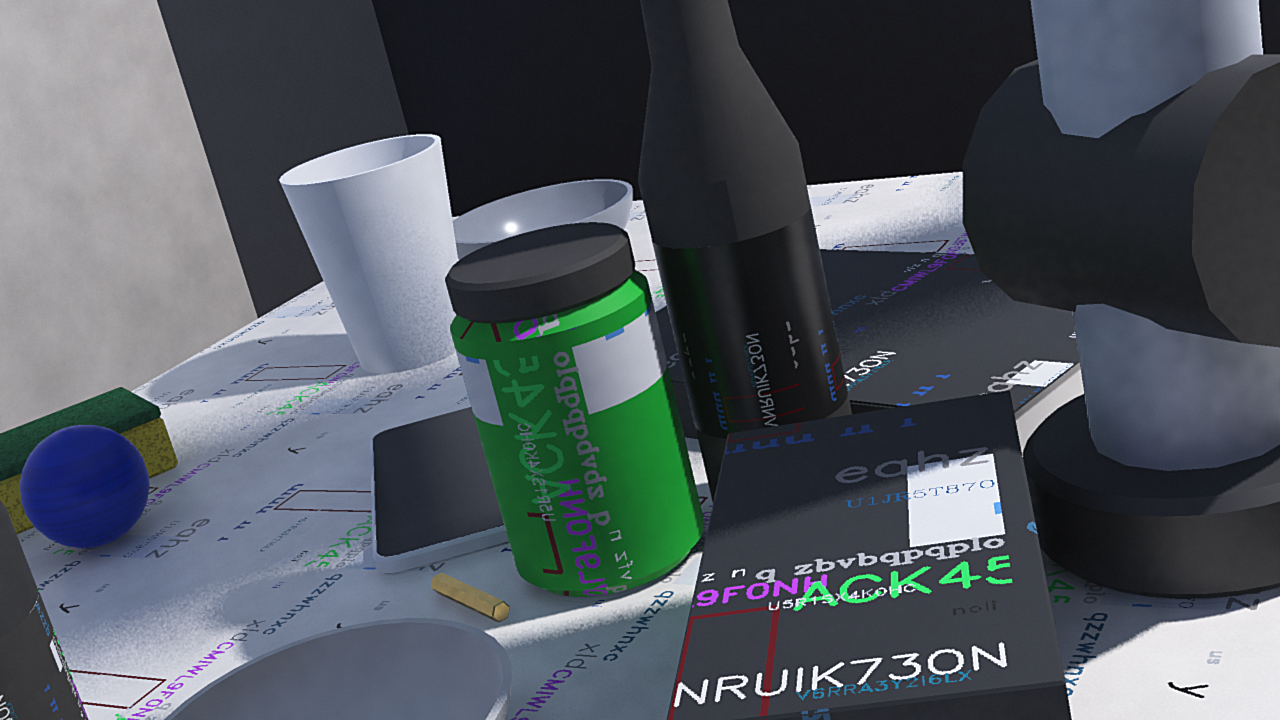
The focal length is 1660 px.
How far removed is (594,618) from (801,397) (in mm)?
110

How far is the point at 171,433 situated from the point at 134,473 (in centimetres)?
15.2

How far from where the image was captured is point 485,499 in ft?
2.284

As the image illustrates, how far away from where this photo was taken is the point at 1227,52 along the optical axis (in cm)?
47.9

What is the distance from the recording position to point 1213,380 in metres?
0.508

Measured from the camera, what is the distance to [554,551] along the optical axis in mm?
599

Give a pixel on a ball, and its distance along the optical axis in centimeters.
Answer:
[84,486], 73.8 centimeters

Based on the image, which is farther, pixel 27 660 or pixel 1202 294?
pixel 1202 294

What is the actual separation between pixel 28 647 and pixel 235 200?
162.28 inches

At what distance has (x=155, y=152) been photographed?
4.298ft

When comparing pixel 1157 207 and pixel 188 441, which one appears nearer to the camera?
pixel 1157 207

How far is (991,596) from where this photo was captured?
41.8 cm

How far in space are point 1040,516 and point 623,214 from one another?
1.619 ft

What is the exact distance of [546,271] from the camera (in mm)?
568

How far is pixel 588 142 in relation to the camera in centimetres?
444.8

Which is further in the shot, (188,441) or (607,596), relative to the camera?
(188,441)

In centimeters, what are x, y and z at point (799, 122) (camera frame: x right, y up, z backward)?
(38.6, 57.5, -400.9)

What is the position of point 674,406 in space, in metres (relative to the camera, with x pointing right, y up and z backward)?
(0.013, -0.017, -0.609)
